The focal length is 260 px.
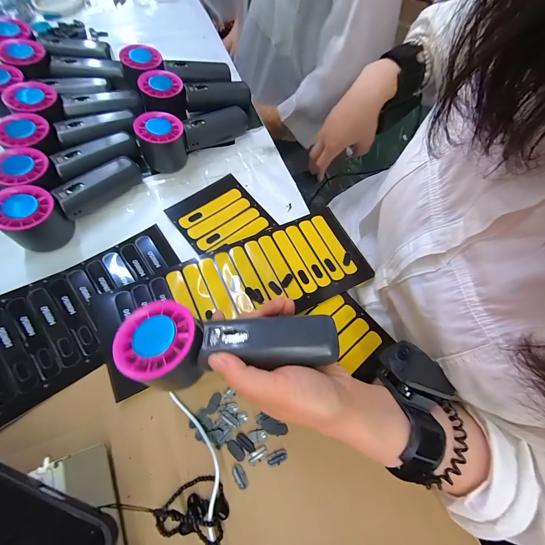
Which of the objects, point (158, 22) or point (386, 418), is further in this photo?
point (158, 22)

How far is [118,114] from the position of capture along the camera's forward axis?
1.222ft

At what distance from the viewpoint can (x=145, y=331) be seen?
0.189 m

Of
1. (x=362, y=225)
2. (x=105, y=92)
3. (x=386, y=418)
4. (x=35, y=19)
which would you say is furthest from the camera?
(x=35, y=19)

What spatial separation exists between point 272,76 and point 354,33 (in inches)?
7.93

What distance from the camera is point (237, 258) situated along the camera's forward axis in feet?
1.042

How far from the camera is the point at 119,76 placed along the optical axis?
0.401m

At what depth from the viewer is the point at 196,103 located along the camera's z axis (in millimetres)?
385

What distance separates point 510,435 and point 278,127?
2.082 ft

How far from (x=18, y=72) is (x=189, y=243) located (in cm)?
33.2

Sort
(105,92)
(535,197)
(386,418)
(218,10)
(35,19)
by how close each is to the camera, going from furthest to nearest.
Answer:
(218,10) → (35,19) → (105,92) → (386,418) → (535,197)

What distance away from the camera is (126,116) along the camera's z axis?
378 mm

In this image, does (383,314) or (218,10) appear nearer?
(383,314)

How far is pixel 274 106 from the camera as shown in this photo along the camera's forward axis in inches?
23.64

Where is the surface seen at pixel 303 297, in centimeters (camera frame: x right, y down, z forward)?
(3.6, 2.9, 30.0)

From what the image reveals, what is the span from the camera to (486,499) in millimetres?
191

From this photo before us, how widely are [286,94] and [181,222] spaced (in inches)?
17.48

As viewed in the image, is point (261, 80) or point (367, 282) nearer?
point (367, 282)

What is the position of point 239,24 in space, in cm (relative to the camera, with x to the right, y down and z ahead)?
(-7.7, -58.2, 61.4)

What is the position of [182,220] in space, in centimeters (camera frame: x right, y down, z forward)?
(-11.4, -6.6, 33.0)

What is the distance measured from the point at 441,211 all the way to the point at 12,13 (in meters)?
0.741

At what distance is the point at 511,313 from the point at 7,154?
494 millimetres

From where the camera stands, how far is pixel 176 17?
50.9 cm
